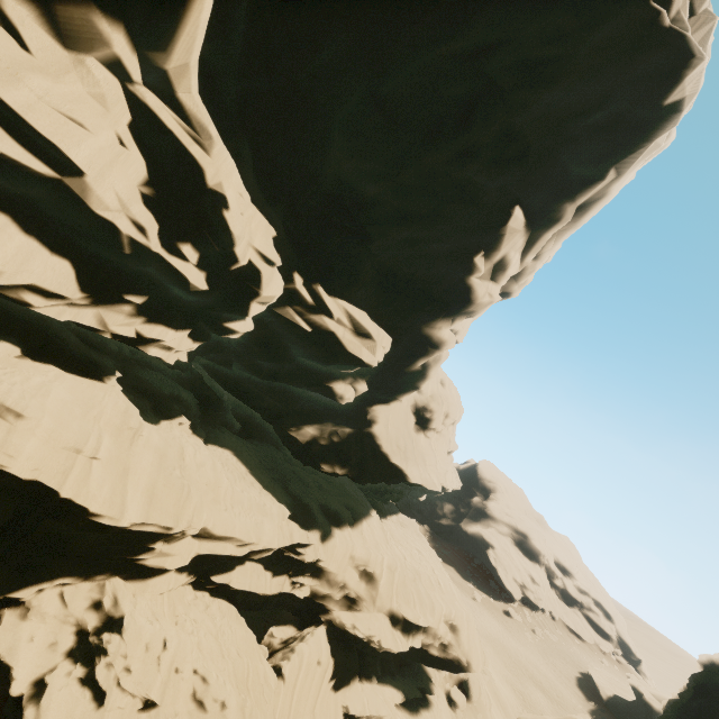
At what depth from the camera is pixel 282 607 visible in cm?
2366

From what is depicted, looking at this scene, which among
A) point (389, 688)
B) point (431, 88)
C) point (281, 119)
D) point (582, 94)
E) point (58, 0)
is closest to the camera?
point (58, 0)

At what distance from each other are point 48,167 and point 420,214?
1504 cm

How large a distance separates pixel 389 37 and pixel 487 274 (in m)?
12.8

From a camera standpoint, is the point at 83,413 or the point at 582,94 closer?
the point at 83,413

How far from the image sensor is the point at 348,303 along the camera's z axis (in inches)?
723

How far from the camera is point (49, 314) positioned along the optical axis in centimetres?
930

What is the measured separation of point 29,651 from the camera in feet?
33.2

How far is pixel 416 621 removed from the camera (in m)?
23.2

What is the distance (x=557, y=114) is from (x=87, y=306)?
20.7 m

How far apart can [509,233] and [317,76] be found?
41.2 feet

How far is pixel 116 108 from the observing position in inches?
312

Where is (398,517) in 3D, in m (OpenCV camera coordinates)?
(5.08, 20.68, 47.09)

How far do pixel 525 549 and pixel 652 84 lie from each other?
240 feet

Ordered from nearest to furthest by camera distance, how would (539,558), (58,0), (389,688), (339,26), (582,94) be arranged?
1. (58,0)
2. (339,26)
3. (582,94)
4. (389,688)
5. (539,558)

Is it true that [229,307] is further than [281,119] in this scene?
No

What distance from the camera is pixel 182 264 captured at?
1034 centimetres

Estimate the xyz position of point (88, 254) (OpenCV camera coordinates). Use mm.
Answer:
(-7087, -2744, 9391)

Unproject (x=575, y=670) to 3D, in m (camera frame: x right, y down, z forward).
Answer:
(29.48, 42.34, 49.00)

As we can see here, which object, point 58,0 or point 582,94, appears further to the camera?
point 582,94

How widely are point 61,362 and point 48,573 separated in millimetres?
6656

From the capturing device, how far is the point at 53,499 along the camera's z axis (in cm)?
932

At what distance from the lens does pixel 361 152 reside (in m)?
16.5
